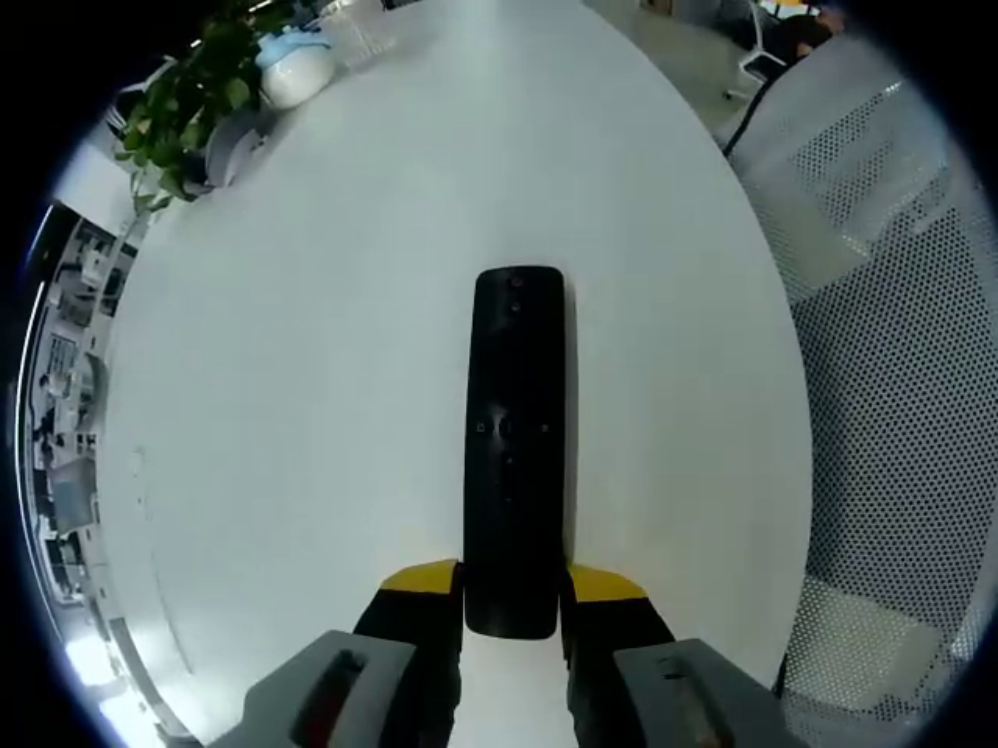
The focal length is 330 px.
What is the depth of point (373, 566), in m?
0.137
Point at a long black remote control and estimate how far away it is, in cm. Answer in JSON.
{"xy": [515, 424], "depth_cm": 11.5}
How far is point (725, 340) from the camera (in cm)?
13.1
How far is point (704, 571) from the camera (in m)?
0.116
